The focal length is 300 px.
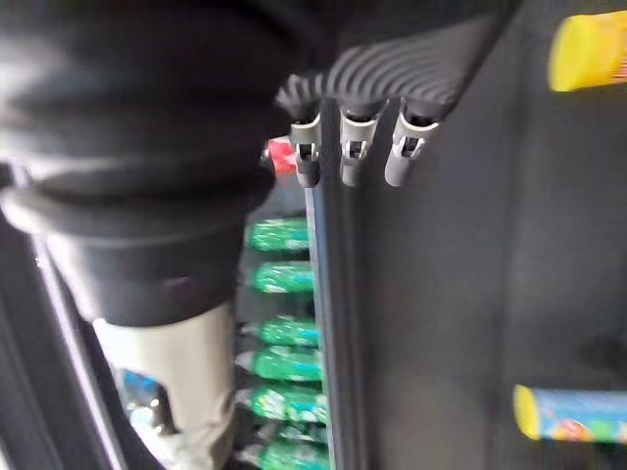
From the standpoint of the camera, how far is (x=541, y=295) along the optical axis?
0.443m

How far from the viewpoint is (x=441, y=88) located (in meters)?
0.079

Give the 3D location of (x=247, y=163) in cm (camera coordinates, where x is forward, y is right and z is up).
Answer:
(5.7, -1.1, 1.6)

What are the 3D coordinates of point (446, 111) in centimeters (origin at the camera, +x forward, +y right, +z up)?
(9.3, 4.4, 4.3)

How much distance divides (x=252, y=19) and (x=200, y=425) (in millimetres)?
90

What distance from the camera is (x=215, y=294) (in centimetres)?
6.7

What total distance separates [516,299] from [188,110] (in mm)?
539

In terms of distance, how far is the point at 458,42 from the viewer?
0.064 meters

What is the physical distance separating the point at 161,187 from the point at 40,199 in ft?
0.065

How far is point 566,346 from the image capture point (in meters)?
0.456

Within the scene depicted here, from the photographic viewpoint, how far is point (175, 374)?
69 mm

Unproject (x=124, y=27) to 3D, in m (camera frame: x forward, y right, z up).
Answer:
(0.036, -0.022, 0.027)

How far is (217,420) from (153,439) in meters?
0.016

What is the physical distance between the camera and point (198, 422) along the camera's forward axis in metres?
0.077

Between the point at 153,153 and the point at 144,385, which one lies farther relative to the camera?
the point at 144,385

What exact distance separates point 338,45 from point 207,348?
0.238ft

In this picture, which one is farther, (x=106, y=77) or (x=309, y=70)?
(x=309, y=70)

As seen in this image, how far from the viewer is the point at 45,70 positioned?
0.120ft

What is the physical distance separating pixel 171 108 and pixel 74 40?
0.49 inches

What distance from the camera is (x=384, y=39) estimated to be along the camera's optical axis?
6.2 cm

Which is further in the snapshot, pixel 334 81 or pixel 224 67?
pixel 334 81
